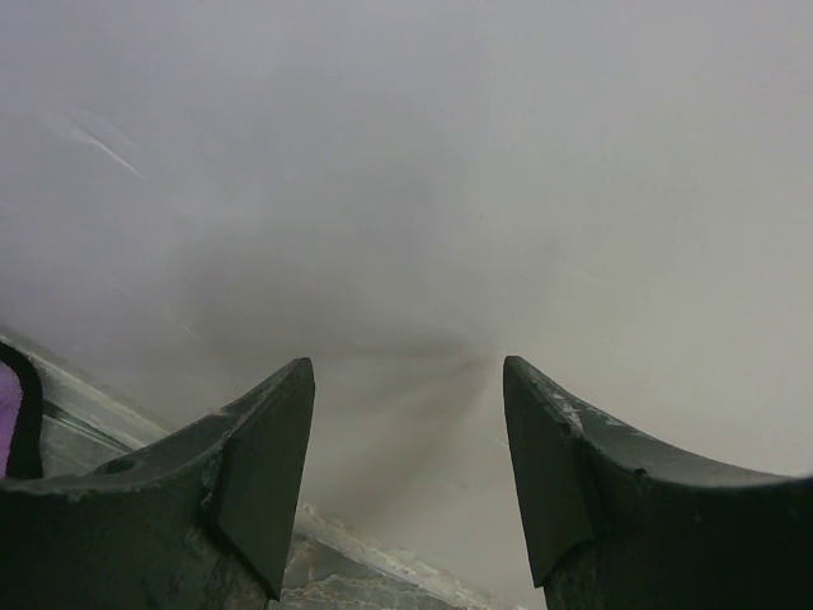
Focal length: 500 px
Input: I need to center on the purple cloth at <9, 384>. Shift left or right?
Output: left
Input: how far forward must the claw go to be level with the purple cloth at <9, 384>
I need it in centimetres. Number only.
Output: 2.0
